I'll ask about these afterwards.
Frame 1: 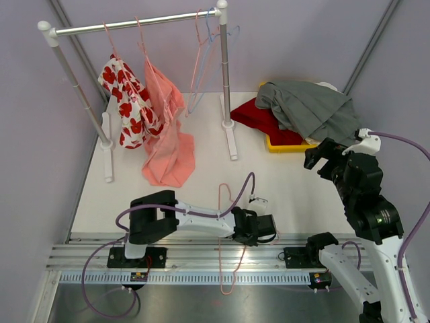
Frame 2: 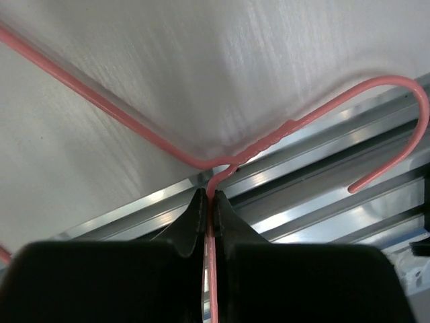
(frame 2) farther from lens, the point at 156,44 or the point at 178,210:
The point at 178,210
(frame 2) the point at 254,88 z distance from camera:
11.1 cm
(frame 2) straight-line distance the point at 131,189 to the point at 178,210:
2.8 cm
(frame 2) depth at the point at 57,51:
9.6 cm
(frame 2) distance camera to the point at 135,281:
3.1 cm
